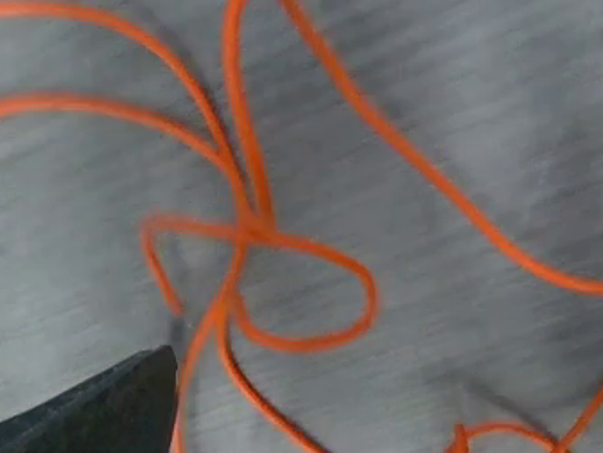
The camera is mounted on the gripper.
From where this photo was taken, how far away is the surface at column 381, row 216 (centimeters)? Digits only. 14.3
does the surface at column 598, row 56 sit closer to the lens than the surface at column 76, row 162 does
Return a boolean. true
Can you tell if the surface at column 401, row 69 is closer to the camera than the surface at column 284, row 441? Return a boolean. true
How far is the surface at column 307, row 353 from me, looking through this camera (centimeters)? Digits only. 15.5
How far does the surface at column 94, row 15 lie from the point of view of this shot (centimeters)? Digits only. 14.2
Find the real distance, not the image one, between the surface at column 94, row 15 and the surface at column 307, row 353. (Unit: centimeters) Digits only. 7.2
